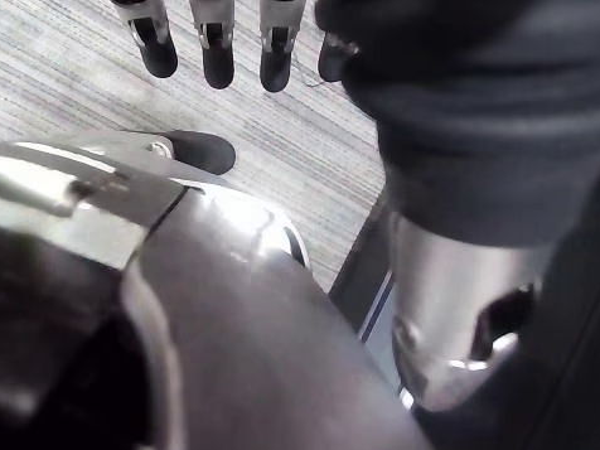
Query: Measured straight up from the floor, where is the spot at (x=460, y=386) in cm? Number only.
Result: 48.3
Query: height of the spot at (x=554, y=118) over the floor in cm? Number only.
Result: 51.5
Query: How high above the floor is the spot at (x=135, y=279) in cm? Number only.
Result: 46.9
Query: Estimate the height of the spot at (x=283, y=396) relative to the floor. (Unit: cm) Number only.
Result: 48.5
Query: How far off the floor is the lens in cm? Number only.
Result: 56.4
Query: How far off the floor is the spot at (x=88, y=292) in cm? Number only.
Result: 47.4
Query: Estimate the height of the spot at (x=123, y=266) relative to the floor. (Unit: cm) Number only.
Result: 46.7
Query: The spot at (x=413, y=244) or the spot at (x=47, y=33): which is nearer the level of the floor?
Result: spot at (x=47, y=33)
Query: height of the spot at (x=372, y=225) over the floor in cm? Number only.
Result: 0.0
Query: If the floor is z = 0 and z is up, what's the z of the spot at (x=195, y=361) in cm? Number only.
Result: 48.3
